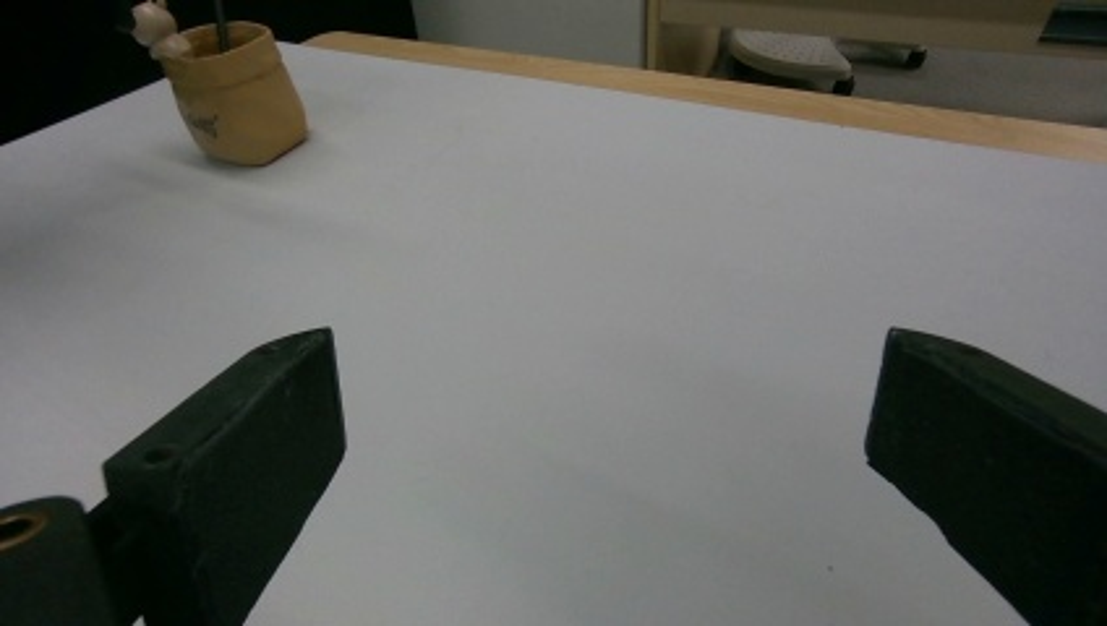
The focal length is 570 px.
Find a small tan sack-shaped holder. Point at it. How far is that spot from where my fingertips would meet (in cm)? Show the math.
Where the fingertips would meet: pixel (597, 345), depth ≈ 11.2 cm
Small tan sack-shaped holder: pixel (241, 105), depth ≈ 37.6 cm
Ahead = object depth − fingertip depth = 37.6 − 11.2 = 26.4 cm
Right of the fingertips ≈ -21.6 cm
Down from the fingertips ≈ -14.5 cm
Straight-line distance = √(ahead² + right² + down²) = √(26.4² + (-21.6)² + (-14.5)²) = 37.1 cm
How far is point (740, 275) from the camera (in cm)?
27.9
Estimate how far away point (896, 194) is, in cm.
31.6
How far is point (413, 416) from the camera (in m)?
0.23
